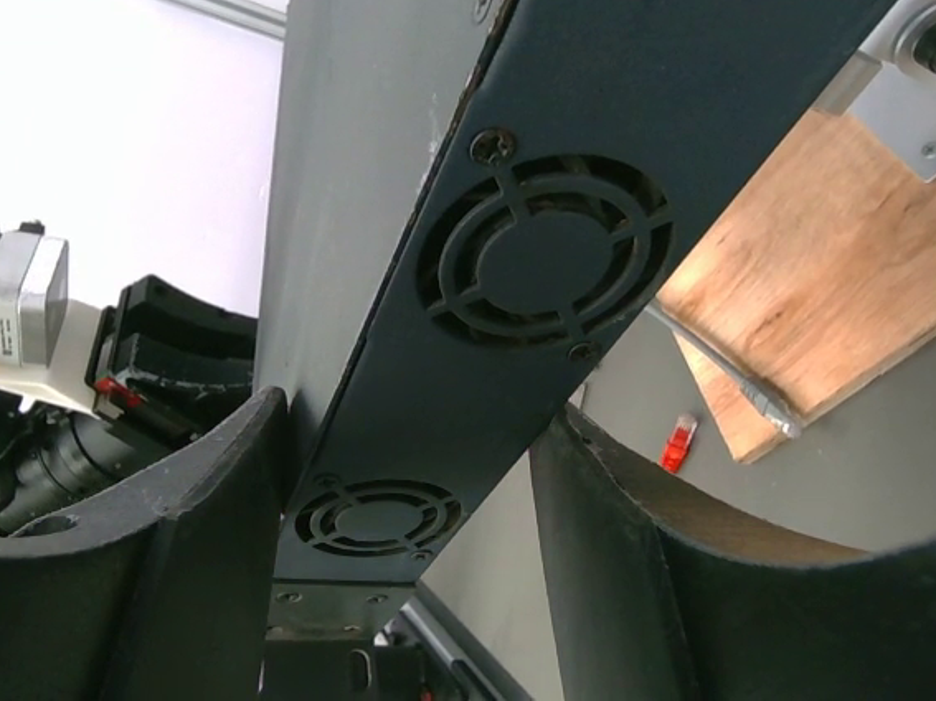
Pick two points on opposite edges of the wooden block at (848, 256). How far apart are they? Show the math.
Real size ≈ 13.2 cm
Endpoints: (754, 371), (915, 176)
Apparent size = √((915 - 754)² + (371 - 176)²) = 253 px
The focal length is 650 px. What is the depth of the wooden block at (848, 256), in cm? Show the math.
Distance = focal length · real size / apparent size = 650 · 13.2 / 253 = 33.9 cm
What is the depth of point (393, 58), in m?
0.107
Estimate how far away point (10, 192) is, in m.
0.824
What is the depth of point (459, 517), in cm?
14.9
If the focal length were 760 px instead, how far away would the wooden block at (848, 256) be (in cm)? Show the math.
Distance = focal length · real size / apparent size = 760 · 13.2 / 253 = 39.7 cm
